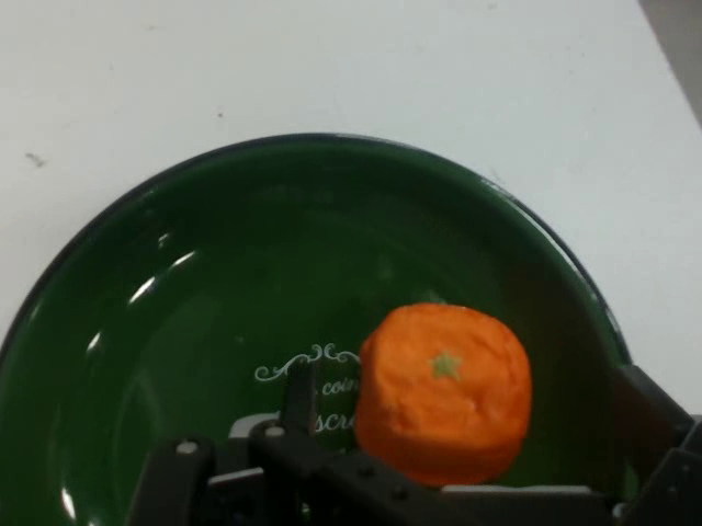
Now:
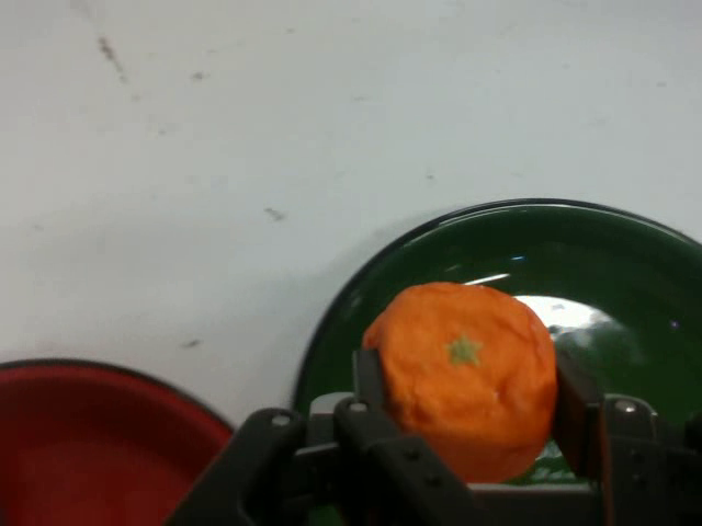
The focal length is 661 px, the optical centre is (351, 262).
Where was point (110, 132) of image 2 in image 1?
out of view
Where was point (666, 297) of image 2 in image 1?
[463, 246]
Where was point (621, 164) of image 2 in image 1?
[434, 97]
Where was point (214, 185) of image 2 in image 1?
out of view
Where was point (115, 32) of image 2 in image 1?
out of view
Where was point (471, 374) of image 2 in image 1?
moved
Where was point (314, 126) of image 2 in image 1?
[87, 56]
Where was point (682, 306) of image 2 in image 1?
[481, 256]
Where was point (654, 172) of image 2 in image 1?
[470, 105]
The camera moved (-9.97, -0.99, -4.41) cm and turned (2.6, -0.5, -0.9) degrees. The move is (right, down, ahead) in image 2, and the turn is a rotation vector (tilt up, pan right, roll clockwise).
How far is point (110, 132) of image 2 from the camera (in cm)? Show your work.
In image 1: out of view, so can't triangulate
Estimated depth ≈ 36.8 cm
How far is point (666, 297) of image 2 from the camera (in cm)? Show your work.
In image 1: (463, 246)
Lens distortion: small
Without the rotation = (463, 246) rotated by (-2.6, 0.5, 0.9) degrees = (469, 278)
Parallax in x = 469 - 666 = -197 px
Pixels from centre = 469 - 351 = 118 px
Depth = (focal length * move right - pixels from centre * move ahead) / parallax = (661 * (-9.97) - 118 * (-4.41)) / (-197) = (-6590.17 - (-520.38)) / (-197) = -6069.79 / (-197) = 30.8 cm
